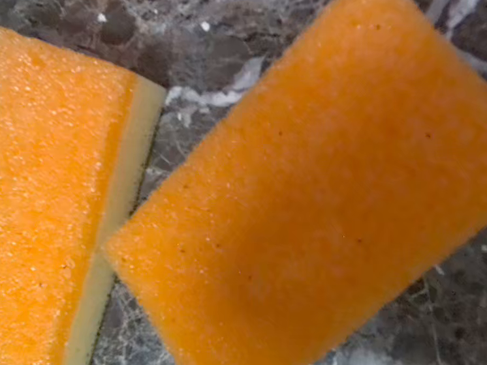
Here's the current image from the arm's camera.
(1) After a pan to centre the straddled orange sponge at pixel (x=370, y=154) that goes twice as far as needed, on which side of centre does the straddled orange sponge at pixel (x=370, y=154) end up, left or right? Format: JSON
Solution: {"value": "left"}
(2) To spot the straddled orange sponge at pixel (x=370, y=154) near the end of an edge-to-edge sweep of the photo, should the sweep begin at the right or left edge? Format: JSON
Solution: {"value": "left"}
